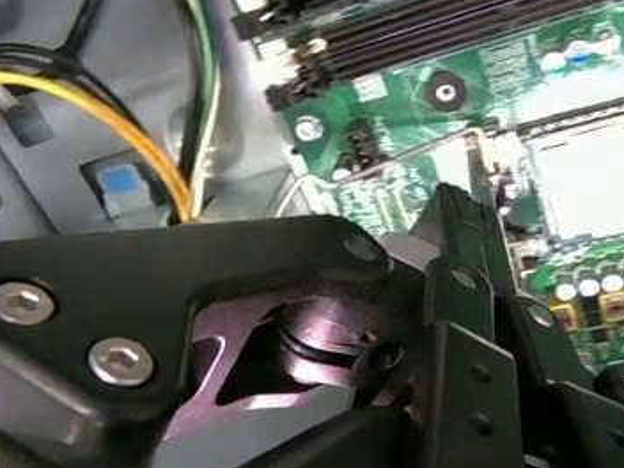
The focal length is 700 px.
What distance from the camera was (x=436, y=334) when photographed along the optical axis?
95 millimetres

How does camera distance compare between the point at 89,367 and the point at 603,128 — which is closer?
the point at 89,367

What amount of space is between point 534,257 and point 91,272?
16.4 cm

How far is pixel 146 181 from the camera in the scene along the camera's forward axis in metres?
0.255

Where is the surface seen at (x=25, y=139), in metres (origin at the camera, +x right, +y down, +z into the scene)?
(-0.098, -0.032, 0.258)

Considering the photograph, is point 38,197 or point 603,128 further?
point 38,197

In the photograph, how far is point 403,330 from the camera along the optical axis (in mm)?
110

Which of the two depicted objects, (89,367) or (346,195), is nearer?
(89,367)

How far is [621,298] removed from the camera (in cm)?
21.1

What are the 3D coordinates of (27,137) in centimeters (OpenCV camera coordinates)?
(-9.7, -3.3, 25.8)

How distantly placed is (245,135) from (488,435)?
6.70 inches

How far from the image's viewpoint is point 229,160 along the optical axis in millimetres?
241

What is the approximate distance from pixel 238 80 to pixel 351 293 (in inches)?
5.24

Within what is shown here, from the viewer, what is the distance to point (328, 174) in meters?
0.223

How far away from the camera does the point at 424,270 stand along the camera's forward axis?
0.405ft

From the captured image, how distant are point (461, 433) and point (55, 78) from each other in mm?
141

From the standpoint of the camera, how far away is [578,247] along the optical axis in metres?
0.211

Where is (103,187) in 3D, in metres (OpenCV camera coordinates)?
(-0.073, -0.016, 0.261)

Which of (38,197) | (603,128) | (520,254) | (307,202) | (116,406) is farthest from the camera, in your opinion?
(38,197)

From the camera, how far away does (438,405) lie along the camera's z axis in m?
0.081

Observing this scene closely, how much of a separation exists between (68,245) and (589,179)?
0.155 m

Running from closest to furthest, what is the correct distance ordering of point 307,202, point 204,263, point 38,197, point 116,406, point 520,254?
1. point 116,406
2. point 204,263
3. point 520,254
4. point 307,202
5. point 38,197

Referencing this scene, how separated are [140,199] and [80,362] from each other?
191 mm
